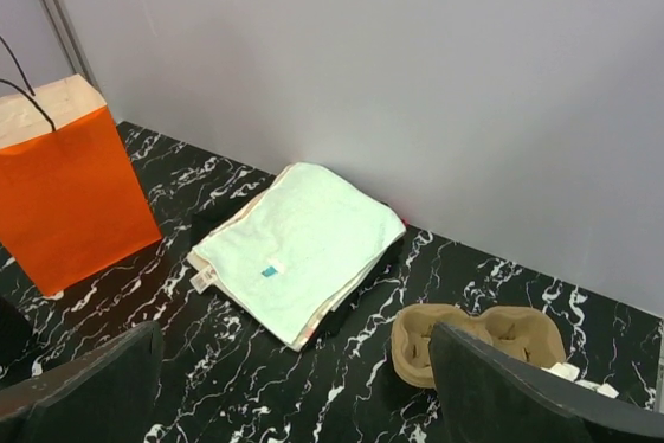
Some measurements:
| the white towel at (313,232) to the bag at (37,159) dist | 16 in |
| estimated width of the white towel | 11 in |
